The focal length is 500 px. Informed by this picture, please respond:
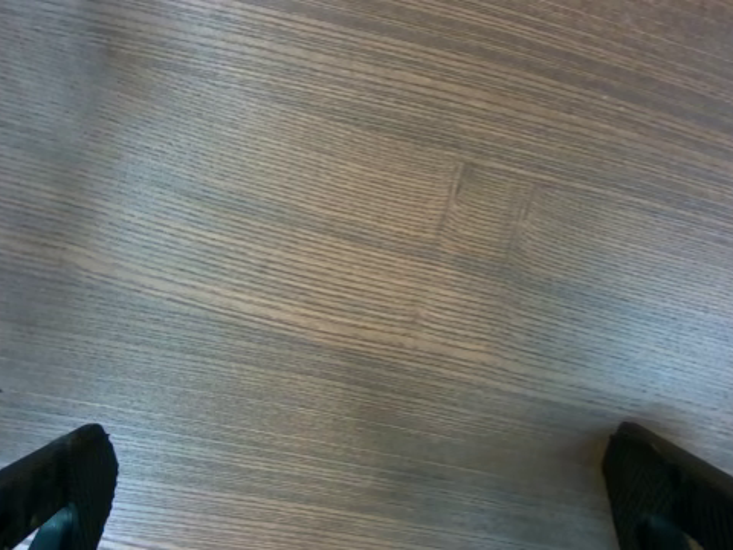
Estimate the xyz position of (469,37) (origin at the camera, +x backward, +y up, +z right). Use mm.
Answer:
(-231, 111, 48)

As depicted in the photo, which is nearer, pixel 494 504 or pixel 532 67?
pixel 532 67

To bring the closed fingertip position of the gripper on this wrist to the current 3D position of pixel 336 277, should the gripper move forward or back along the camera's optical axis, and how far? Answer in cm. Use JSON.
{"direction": "forward", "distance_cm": 14.1}

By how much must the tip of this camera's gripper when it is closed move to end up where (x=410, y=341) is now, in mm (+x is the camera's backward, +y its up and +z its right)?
(-149, 1, 23)

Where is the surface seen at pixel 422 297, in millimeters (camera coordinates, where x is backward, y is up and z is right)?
(-242, -11, 27)

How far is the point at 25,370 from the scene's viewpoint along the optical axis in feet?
0.74

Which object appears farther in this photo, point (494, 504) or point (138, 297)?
point (494, 504)

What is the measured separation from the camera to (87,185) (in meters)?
0.22

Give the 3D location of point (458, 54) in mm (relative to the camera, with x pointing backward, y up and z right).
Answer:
(-231, 103, 43)

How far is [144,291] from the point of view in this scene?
0.746 ft

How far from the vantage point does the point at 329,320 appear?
0.781 ft

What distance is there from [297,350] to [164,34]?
15.4 cm

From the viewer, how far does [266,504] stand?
246mm

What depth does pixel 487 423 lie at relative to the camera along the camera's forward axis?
25.3cm

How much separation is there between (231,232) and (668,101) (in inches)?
8.75

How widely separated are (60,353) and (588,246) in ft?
0.85

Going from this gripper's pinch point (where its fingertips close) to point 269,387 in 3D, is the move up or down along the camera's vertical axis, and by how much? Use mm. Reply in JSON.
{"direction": "down", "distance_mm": 20}

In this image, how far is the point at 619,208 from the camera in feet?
0.81

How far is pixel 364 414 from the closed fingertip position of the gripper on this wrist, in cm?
15.4

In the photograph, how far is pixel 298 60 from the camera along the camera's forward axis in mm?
224

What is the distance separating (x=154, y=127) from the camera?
8.67 inches

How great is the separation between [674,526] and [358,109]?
7.77 inches

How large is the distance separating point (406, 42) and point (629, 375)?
0.661 feet

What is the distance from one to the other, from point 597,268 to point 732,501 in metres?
0.20
